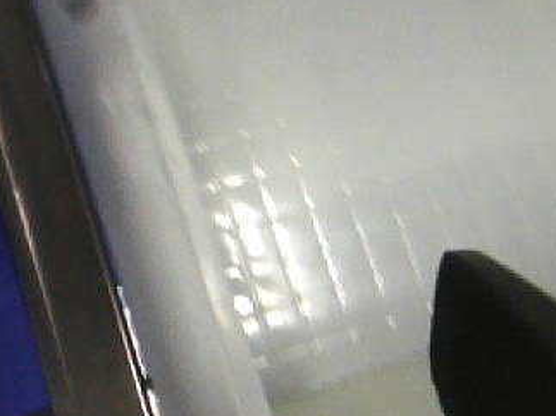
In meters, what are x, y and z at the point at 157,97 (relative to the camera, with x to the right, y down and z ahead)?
(-0.023, -0.022, 0.164)

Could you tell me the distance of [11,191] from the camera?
334 mm

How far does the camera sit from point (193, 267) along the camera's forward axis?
16.5 cm

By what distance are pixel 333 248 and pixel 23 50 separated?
15.4cm

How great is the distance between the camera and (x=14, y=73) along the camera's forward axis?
33.2cm

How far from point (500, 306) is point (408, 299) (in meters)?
0.263

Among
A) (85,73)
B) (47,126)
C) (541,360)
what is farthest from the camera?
(47,126)

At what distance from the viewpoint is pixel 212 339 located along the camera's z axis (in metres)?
0.166

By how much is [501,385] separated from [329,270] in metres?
0.258

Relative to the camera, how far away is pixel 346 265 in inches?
14.42

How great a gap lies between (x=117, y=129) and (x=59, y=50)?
0.063ft

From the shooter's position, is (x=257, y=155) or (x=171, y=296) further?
(x=257, y=155)

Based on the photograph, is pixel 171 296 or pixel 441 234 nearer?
pixel 171 296

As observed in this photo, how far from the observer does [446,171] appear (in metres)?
0.376

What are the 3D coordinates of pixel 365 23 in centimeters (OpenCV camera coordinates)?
(4.0, -8.4, 38.6)

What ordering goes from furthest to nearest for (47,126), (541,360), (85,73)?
(47,126), (85,73), (541,360)

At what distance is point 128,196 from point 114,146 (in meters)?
0.010

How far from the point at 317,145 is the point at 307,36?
0.051 m

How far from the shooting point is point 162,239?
0.163 metres

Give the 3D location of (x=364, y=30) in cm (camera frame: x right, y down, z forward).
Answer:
(3.9, -8.1, 38.6)

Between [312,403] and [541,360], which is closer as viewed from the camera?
[541,360]

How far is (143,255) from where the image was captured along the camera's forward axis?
6.43 inches

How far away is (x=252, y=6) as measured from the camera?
15.10 inches
